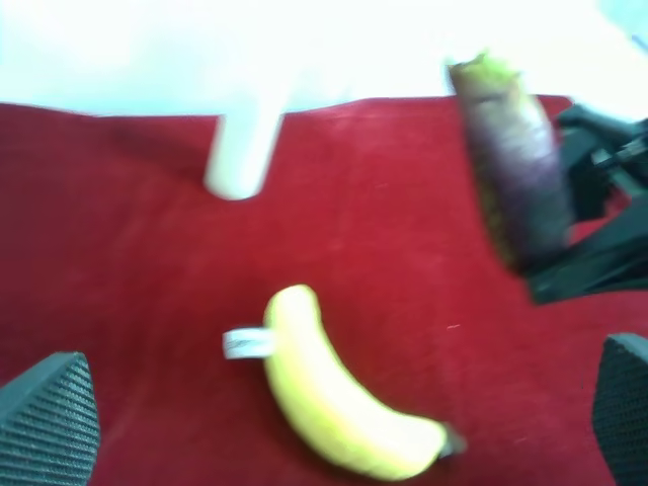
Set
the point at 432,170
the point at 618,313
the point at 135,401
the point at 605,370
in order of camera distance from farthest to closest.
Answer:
the point at 432,170
the point at 618,313
the point at 135,401
the point at 605,370

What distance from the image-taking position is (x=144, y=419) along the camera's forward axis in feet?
1.366

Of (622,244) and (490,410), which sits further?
(490,410)

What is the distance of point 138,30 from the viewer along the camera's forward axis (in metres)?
0.575

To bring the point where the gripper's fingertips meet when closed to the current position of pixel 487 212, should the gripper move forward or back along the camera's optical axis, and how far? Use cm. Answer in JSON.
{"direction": "forward", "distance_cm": 20.2}

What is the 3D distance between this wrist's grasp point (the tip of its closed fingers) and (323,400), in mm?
326

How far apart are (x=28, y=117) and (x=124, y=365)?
0.268 meters

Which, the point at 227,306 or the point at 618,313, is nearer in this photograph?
the point at 227,306

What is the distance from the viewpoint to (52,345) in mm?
428

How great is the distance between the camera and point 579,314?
2.131 ft

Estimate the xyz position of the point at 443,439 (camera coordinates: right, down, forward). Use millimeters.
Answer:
(88, 148, 471)

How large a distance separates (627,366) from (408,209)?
565mm

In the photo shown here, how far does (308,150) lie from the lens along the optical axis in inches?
26.56

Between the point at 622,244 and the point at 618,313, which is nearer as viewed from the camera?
the point at 622,244

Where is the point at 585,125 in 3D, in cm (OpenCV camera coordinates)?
(16.6, -7.7, 40.1)

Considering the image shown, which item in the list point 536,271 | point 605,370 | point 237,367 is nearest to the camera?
point 605,370

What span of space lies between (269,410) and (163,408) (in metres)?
0.076

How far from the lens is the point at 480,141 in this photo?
30.4 cm

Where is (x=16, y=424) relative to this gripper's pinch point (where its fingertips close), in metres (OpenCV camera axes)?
(-0.050, -0.001, -0.027)

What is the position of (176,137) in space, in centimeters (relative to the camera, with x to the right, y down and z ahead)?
(-14.9, -10.6, 61.5)

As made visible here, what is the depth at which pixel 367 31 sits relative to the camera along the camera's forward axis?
27.85 inches

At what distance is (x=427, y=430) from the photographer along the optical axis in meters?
0.460

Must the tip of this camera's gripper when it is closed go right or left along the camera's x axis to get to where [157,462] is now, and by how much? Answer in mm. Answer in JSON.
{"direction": "left", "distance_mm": 113}

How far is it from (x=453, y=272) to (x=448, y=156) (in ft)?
0.649

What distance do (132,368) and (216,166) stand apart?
20.1 cm

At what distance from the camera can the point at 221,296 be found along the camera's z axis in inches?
19.86

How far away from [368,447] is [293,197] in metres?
0.271
